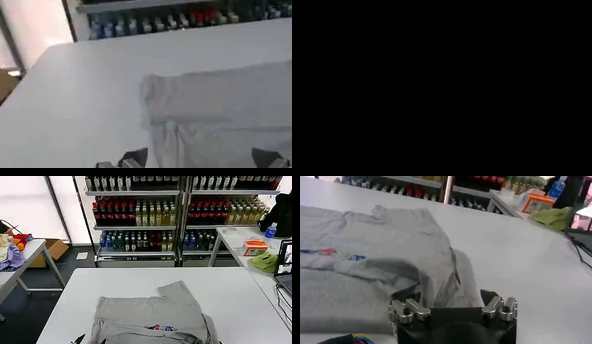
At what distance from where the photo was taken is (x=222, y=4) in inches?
61.25

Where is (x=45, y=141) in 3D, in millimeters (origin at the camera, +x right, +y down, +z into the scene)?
(-131, 77, 363)

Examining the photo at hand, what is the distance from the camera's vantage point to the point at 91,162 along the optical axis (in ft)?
1.036

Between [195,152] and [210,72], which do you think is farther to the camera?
[210,72]

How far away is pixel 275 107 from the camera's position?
348 mm

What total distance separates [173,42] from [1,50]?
6.284ft

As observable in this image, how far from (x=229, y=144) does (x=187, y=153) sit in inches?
2.10

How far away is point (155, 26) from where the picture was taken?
1468 mm

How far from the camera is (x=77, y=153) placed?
0.334m

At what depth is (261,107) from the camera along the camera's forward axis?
0.354m

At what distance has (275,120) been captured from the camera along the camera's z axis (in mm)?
324

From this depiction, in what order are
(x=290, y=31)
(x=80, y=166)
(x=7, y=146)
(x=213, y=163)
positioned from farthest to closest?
1. (x=290, y=31)
2. (x=7, y=146)
3. (x=80, y=166)
4. (x=213, y=163)

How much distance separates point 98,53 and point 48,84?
0.141 meters

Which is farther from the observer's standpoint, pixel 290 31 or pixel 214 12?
pixel 214 12

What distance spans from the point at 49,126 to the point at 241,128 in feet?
0.901

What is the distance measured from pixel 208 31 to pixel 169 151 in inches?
16.71

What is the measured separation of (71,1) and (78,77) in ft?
3.025

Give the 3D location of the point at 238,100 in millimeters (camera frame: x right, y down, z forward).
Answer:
(142, 26, 375)

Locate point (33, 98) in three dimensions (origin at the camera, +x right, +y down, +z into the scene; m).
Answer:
(-0.191, 0.026, 0.472)

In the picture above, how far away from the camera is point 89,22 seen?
5.143 feet

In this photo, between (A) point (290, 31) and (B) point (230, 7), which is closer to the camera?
(A) point (290, 31)

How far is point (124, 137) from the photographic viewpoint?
0.345m

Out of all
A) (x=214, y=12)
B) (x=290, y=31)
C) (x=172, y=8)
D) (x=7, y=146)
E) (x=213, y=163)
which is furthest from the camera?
(x=172, y=8)
